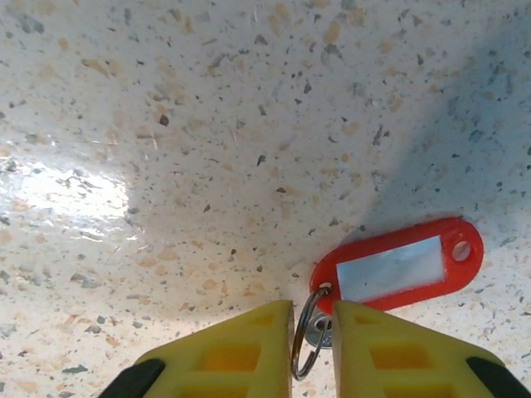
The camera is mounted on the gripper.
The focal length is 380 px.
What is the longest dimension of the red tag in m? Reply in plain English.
In real life, the red tag is about 0.044 m long.
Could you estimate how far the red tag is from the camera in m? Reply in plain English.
The depth of the red tag is 0.105 m.
